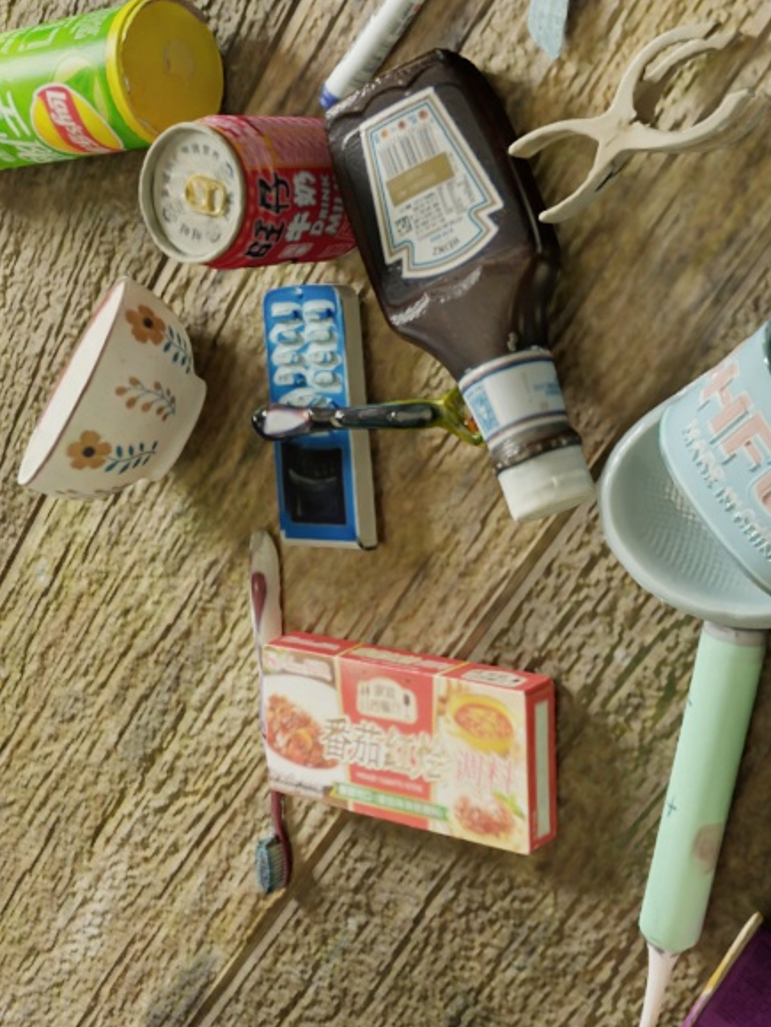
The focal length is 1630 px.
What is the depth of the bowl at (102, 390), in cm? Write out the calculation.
Edges: (147, 289), (41, 494)
True size parallel to the image plane ≈ 11.3 cm
Size in pixels = √((147 − 41)² + (494 − 289)²) = 231 px
Depth = focal length × true size ÷ size in pixels = 1630 × 11.3 ÷ 231 = 79.7 cm
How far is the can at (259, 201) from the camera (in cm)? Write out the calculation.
Edges: (139, 193), (341, 193)
True size parallel to the image plane ≈ 8.9 cm
Size in pixels = 341 − 139 = 202 px
Depth = focal length × true size ÷ size in pixels = 1630 × 8.9 ÷ 202 = 71.8 cm
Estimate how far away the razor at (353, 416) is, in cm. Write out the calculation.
Edges: (253, 412), (470, 416)
True size parallel to the image plane ≈ 9.5 cm
Size in pixels = √((470 − 253)² + (416 − 412)²) = 217 px
Depth = focal length × true size ÷ size in pixels = 1630 × 9.5 ÷ 217 = 71.4 cm
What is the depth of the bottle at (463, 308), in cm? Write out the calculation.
Edges: (394, 69), (553, 515)
True size parallel to the image plane ≈ 19.7 cm
Size in pixels = √((553 − 394)² + (515 − 69)²) = 473 px
Depth = focal length × true size ÷ size in pixels = 1630 × 19.7 ÷ 473 = 67.9 cm
